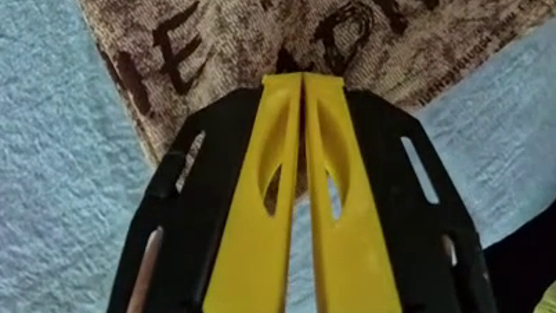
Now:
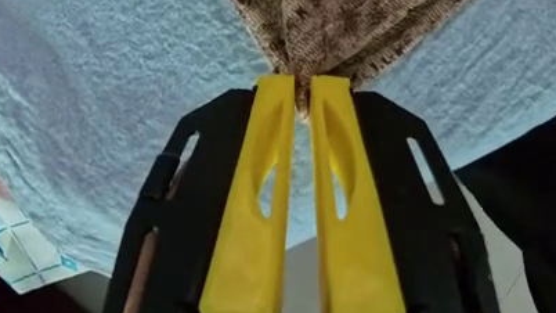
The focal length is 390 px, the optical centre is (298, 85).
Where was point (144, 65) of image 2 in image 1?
[9, 158]
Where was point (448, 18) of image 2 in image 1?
hidden
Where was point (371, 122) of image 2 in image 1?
on the gripper
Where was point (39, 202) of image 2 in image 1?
out of view
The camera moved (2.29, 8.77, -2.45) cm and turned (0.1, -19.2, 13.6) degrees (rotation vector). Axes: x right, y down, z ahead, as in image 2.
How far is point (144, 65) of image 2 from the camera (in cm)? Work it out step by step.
Match in image 1: (9, 158)
Lens distortion: too large to triangulate
Depth by eye ~ 25.9 cm
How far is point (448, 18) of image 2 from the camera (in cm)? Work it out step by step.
Match in image 1: hidden, so can't triangulate
Depth by eye ~ 23.2 cm
